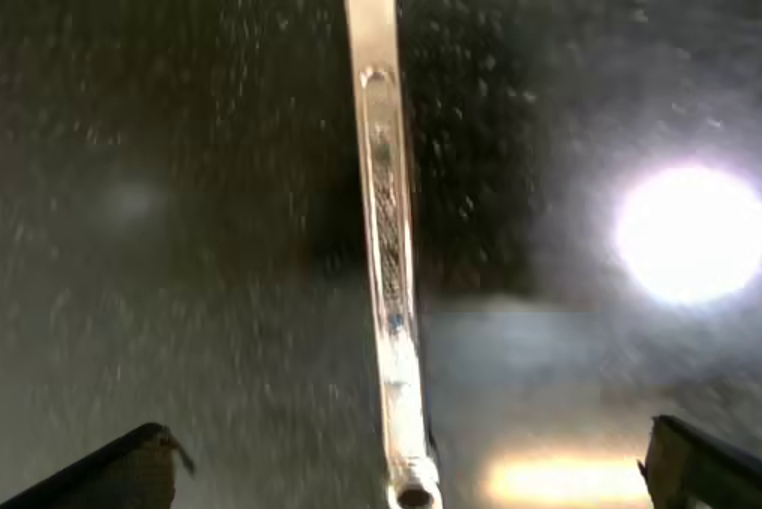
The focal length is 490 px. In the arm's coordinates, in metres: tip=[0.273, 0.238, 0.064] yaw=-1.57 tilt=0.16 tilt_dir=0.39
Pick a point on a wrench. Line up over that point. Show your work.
Wrench: pixel (384, 271)
Going straight down, the gripper lands at: (422, 331)
Offset right in the image ≈ -0.011 m
Offset up in the image ≈ 0.019 m
Image right, in the arm's axes = (cos(yaw), sin(yaw)) = (cos(-1.57), sin(-1.57)) = (0.001, -1.000)
Image up, in the arm's axes = (-sin(yaw), cos(yaw)) = (1.000, 0.001)
Move = offset right × image right + offset up × image up = -0.011 × (0.001, -1.000) + 0.019 × (1.000, 0.001) = (0.019, 0.011) m
Target = tip + move = (0.273, 0.238) + (0.019, 0.011) = (0.292, 0.249) m
Length of the move = √(0.019² + 0.011²) = 0.022 m
Lined up to begin with (within 0.02 m)? 0.022 ≥ 0.02, so no
